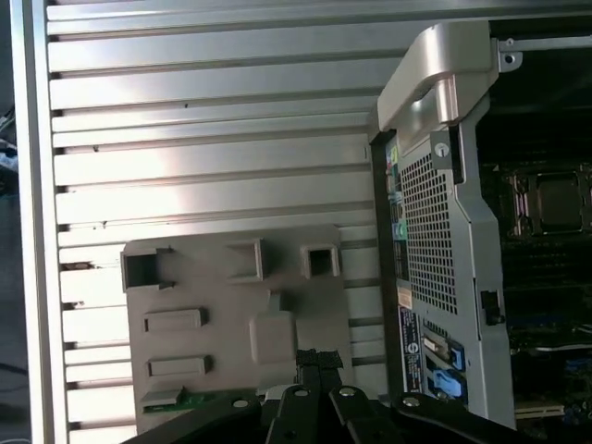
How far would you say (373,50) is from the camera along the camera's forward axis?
15.09 inches

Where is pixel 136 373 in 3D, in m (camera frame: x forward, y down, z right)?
(0.359, 0.144, -0.156)

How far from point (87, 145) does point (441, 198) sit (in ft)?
1.137

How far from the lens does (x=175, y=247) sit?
0.367 metres

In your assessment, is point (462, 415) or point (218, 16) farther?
point (218, 16)

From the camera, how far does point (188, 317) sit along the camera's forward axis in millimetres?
353

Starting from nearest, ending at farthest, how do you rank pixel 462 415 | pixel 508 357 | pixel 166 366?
pixel 462 415
pixel 508 357
pixel 166 366

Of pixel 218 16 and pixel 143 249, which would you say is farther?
pixel 218 16

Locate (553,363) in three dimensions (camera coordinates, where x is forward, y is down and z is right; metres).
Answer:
(0.355, 0.133, 0.254)

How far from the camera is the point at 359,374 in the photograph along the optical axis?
371 millimetres

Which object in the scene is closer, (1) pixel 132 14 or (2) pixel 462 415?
(2) pixel 462 415

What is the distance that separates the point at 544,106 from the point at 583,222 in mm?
120

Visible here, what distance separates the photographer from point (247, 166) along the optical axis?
14.86 inches

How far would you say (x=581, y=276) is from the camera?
0.360 meters

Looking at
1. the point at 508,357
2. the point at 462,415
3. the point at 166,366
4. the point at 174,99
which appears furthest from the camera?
the point at 174,99

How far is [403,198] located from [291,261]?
0.407 ft

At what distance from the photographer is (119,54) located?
1.241ft

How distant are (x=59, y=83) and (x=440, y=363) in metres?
0.456

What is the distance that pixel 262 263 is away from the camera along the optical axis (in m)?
0.335

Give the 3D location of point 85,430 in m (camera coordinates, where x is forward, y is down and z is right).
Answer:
(0.363, 0.204, -0.210)

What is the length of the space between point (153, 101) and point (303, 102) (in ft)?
0.513

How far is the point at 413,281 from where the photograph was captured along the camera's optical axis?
0.312 meters

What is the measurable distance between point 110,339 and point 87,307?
40 mm
